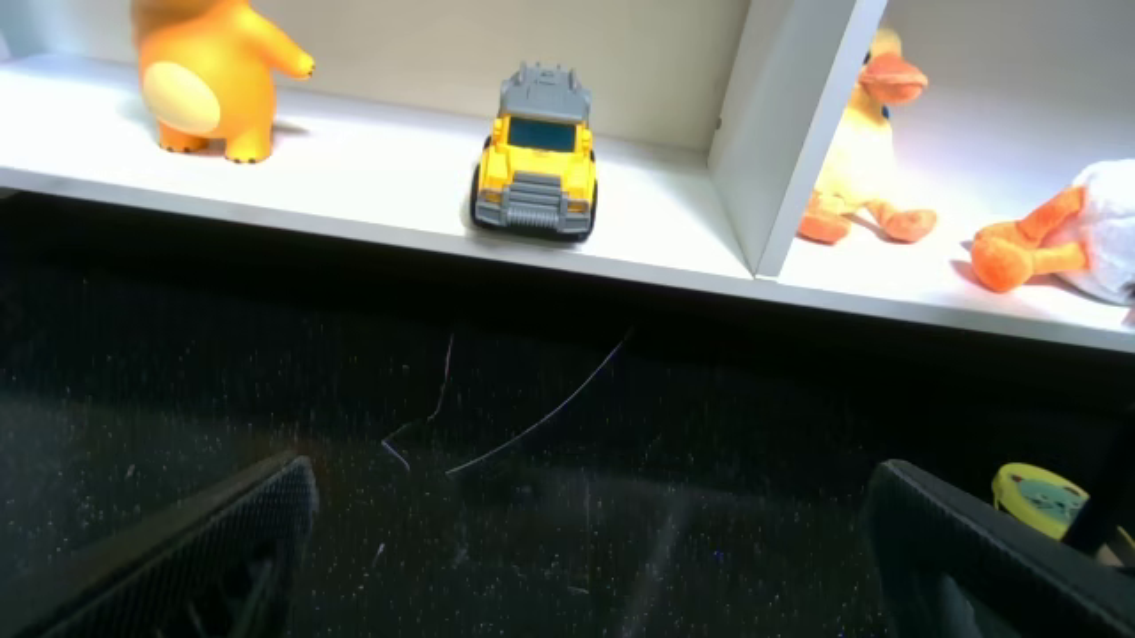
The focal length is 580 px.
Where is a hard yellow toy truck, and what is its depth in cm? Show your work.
Position in the image: (538, 158)
Endpoints: (485, 142), (595, 159)
Apparent size = sqrt((595 - 485)**2 + (159 - 142)**2) = 111 px
Actual size ~ 5.4 cm
Distance from the camera = focal length * actual size / apparent size = 580 * 5.4 / 111 = 28.2 cm
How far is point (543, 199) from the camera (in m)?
0.266
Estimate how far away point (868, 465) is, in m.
0.330
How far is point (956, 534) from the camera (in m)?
0.075
